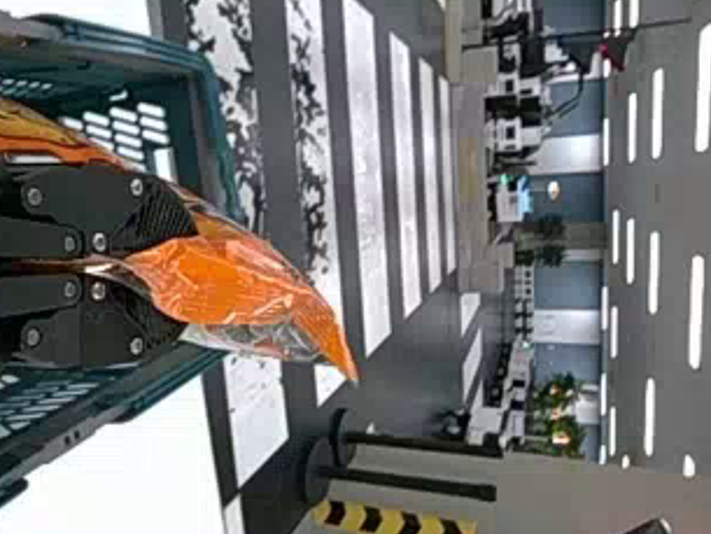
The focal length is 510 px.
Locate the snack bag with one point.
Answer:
(236, 278)

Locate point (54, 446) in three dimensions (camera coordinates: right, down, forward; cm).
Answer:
(-14.0, 8.4, 23.4)

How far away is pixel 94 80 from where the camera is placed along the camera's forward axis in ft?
1.055

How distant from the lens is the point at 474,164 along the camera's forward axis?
7200 mm

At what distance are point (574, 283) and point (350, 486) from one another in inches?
512.85

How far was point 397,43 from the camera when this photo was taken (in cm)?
395.7

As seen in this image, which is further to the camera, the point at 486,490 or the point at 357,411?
the point at 357,411

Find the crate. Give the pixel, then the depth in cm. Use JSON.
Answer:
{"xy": [143, 397], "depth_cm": 27.9}

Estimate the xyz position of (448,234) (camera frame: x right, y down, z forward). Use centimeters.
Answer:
(109.0, -38.3, 593.1)

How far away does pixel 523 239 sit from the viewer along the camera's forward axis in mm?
14496

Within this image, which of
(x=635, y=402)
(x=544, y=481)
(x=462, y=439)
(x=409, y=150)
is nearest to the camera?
(x=544, y=481)

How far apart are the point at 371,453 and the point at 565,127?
1318.7cm

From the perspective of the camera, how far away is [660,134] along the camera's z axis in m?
7.198

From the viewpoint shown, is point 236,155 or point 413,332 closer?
point 236,155

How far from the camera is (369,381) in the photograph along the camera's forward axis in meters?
3.361

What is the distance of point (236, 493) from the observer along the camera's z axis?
192.0cm

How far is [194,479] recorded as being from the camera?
0.553m

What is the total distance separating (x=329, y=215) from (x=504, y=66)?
22.157ft

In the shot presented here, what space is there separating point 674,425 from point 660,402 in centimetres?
79.6
